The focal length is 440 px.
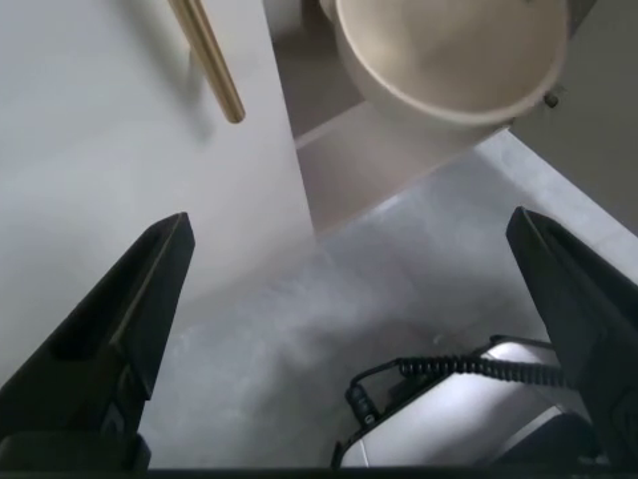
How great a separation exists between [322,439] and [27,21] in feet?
2.247

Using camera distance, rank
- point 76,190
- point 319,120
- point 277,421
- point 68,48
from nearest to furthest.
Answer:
point 68,48
point 76,190
point 319,120
point 277,421

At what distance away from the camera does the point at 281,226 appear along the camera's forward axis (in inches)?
20.26

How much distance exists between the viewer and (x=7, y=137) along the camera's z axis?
201mm

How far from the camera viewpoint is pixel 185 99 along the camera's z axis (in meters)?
0.245

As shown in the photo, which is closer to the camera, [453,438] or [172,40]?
[172,40]

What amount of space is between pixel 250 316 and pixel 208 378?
123 millimetres

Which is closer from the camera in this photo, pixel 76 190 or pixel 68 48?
pixel 68 48

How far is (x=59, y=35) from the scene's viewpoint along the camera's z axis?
6.81 inches

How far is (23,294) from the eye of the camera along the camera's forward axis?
1.072 ft

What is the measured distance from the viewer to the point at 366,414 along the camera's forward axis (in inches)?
20.07

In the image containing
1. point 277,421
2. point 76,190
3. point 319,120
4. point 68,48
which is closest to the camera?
point 68,48

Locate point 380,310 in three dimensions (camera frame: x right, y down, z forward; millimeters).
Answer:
(107, 123, 751)

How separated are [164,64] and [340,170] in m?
0.510

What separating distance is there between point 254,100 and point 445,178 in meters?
0.592

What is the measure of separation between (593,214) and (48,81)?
850 millimetres

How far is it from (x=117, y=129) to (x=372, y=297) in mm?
581

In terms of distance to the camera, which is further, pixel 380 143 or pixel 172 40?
pixel 380 143

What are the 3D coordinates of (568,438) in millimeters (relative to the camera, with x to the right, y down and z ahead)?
(277, 221, 477)

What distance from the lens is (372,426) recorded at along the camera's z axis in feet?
1.579

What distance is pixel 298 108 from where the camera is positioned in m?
0.406

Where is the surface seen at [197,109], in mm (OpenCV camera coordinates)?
(-72, -77, 258)

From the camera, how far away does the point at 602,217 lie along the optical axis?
2.547ft
